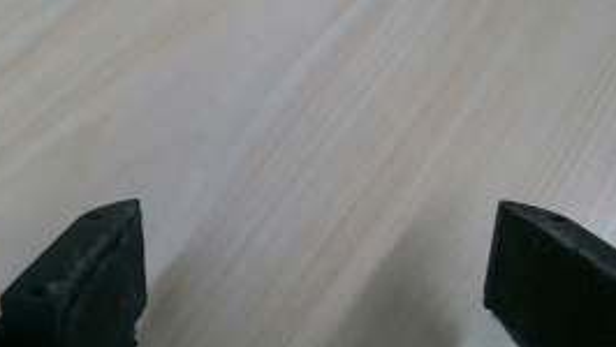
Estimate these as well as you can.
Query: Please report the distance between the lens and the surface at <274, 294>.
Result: 0.113 metres
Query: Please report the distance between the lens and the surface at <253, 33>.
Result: 0.141 metres
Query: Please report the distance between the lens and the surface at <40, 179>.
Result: 0.118 metres
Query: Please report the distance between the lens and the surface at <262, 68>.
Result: 0.137 metres
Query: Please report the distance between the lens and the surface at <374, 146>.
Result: 0.131 metres
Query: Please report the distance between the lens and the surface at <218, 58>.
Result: 0.137 metres
